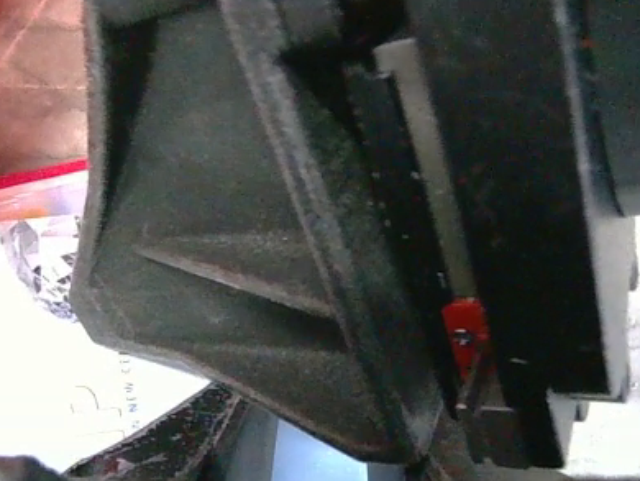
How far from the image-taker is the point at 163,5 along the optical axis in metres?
0.069

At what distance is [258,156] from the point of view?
8.0cm

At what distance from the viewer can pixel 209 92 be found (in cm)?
7.8

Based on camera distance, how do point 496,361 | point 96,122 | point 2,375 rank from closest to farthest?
point 496,361 → point 96,122 → point 2,375

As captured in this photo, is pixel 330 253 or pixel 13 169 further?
pixel 13 169

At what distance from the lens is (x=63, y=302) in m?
0.136

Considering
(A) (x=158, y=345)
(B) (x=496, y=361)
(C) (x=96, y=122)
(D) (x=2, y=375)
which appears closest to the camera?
(B) (x=496, y=361)

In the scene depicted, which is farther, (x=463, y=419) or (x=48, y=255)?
(x=48, y=255)

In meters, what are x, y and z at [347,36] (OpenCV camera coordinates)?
(0.002, -0.017, 0.055)

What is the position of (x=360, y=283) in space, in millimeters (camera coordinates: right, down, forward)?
(4, 4, 66)

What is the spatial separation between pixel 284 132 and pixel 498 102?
0.068 feet

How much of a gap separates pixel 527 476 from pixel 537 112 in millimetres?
43

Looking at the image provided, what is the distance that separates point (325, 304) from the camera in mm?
73

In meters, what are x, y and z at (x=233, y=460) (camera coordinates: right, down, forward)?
(-0.012, 0.030, 0.086)

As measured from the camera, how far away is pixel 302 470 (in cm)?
15.8

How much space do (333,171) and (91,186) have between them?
0.049 metres

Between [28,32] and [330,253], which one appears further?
[28,32]

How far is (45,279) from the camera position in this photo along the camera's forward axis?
0.135m

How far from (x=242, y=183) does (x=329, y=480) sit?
0.338 feet

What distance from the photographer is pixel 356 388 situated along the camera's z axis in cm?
7.9

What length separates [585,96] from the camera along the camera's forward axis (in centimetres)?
4.7

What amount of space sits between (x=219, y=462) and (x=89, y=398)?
7.0 cm

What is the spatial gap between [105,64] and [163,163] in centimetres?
1.6
